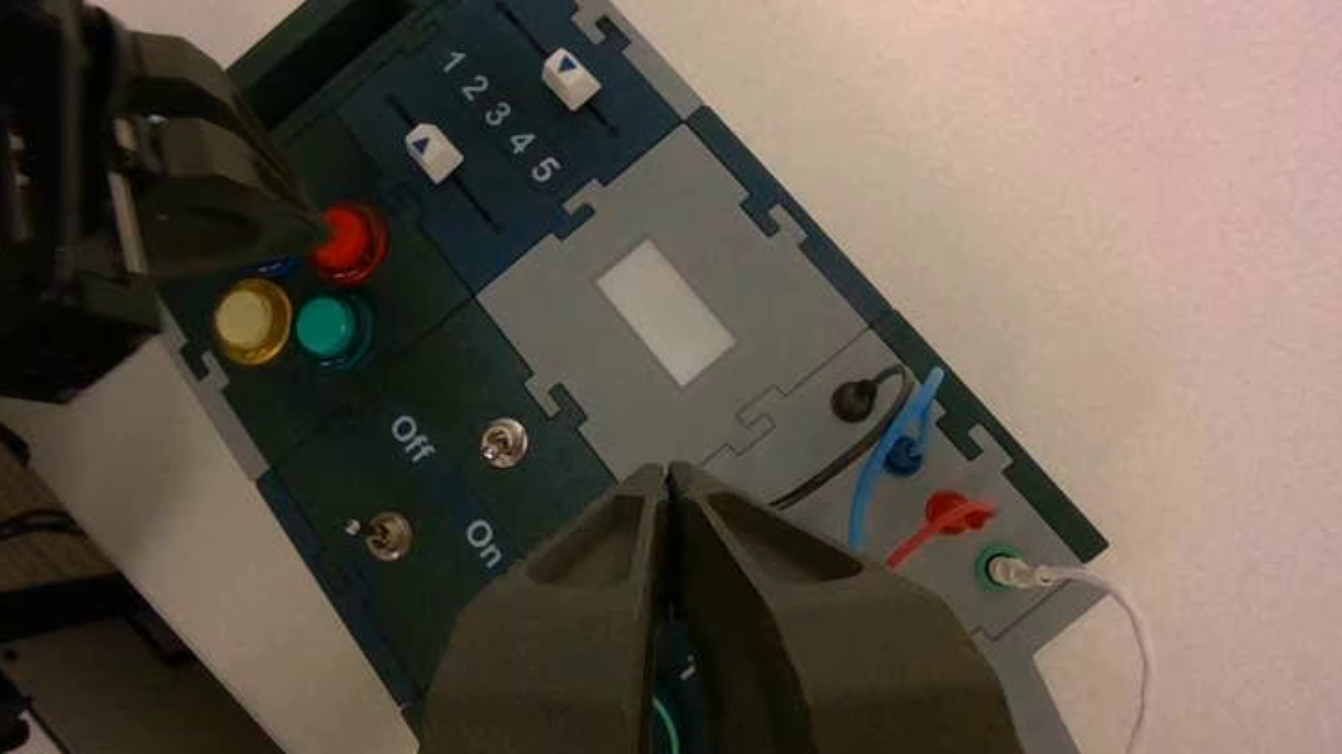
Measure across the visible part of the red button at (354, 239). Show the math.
Real size ≈ 3.1 cm
Opposite edges: (344, 285), (362, 206)
Apparent size = √((362 − 344)² + (285 − 206)²) = 81 px
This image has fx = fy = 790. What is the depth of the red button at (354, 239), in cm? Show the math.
Depth = focal length × real size ÷ apparent size = 790 × 3.1 ÷ 81 = 30.2 cm
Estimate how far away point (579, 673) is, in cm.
7.2
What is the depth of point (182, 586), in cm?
37.6
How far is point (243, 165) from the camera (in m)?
0.219
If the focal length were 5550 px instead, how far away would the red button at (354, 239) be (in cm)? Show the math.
Depth = focal length × real size ÷ apparent size = 5550 × 3.1 ÷ 81 = 212.4 cm
